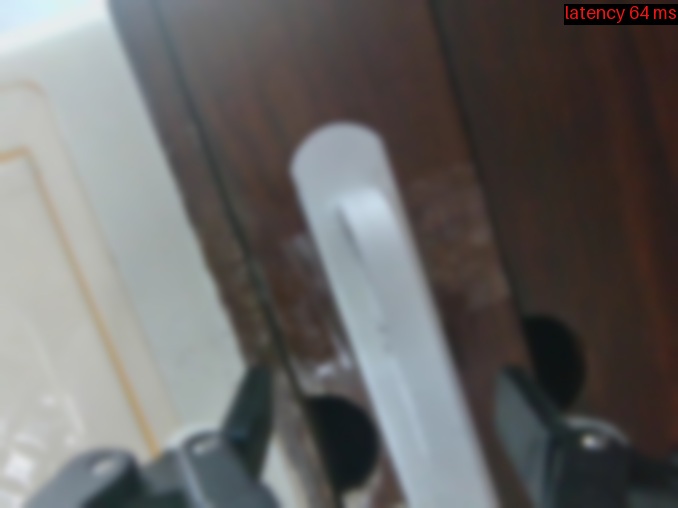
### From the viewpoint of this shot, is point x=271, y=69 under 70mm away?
no

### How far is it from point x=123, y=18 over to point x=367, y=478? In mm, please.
Around 165mm, point to point.

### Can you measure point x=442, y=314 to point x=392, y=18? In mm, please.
~95mm

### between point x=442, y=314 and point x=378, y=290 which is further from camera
Point x=442, y=314, by depth.

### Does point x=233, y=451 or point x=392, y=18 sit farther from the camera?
Probably point x=392, y=18.

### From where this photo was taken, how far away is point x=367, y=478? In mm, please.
Point x=367, y=478 sits about 170mm away.

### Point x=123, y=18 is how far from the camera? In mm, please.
Its depth is about 144mm.

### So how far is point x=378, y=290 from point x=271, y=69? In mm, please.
Straight line: 76mm.

